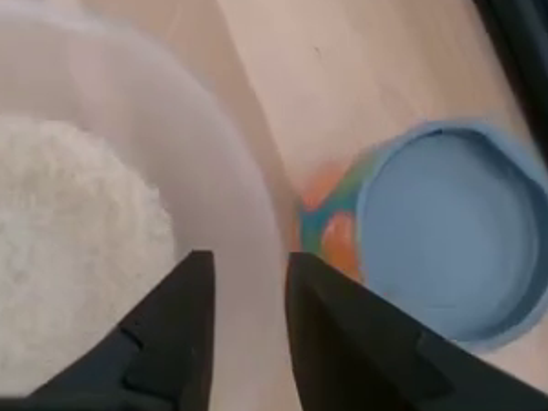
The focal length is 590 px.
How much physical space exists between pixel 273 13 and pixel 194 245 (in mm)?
96

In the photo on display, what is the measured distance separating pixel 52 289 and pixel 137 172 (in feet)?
0.153

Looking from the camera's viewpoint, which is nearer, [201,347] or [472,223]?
[201,347]

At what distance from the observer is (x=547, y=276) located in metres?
0.182

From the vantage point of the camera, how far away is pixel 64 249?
0.184 metres

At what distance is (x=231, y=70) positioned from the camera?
0.218 metres

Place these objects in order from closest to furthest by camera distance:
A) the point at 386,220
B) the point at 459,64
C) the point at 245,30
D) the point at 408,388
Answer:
the point at 408,388 < the point at 386,220 < the point at 245,30 < the point at 459,64

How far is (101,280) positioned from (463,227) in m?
0.110

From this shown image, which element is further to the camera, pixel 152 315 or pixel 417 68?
pixel 417 68

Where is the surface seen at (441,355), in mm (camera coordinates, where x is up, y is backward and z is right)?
(-17, -72, 19)

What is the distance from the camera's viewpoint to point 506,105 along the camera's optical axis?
9.75 inches

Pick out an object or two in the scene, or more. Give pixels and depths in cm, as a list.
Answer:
- orange can (459, 231): 17.7 cm

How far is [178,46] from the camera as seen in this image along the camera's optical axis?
0.213 meters

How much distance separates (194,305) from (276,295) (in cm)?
9.6

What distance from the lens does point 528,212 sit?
0.183m

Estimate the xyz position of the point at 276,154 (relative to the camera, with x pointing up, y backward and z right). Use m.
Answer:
(0.019, -0.220, 0.000)

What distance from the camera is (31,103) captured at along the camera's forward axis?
0.602ft

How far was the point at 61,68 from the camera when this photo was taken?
0.182 meters
